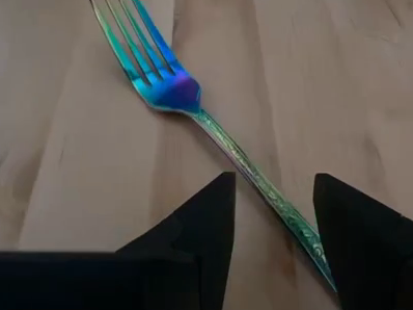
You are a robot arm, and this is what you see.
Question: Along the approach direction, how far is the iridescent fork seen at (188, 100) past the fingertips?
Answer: 3.8 cm.

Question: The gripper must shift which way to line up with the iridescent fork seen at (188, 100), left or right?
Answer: Left.

